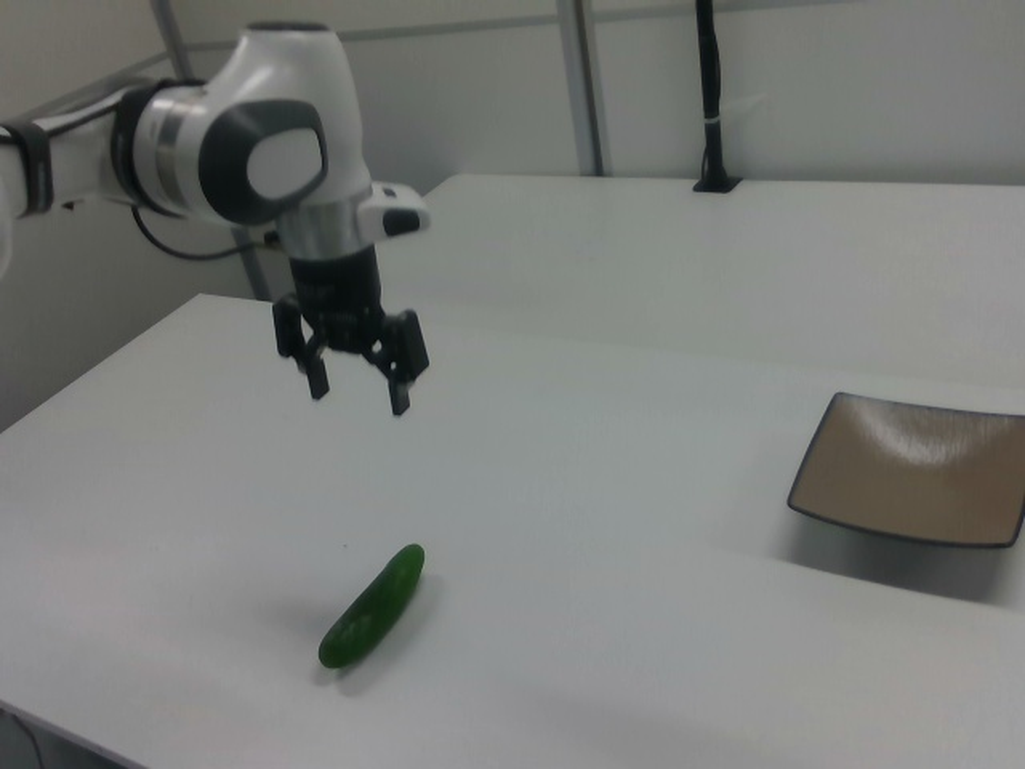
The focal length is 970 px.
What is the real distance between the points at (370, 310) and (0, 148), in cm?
31.4
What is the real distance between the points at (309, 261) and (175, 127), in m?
0.17
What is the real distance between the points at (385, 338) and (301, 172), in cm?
20.9
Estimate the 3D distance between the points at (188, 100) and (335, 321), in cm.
23.9
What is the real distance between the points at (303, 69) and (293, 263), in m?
0.17
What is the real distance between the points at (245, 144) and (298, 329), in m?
0.27
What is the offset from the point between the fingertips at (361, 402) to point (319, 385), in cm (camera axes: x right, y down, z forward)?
-4.2, -1.7, 0.8
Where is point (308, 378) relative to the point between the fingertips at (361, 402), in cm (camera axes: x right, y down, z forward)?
-5.1, -2.3, -0.1
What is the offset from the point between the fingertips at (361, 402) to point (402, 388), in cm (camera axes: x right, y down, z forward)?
4.5, -1.4, -4.3
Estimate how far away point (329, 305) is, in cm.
83.9
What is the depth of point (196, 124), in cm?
68.7
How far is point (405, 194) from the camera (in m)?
0.84
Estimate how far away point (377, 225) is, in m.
0.82
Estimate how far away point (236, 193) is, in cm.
69.5
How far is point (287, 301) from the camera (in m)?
0.90
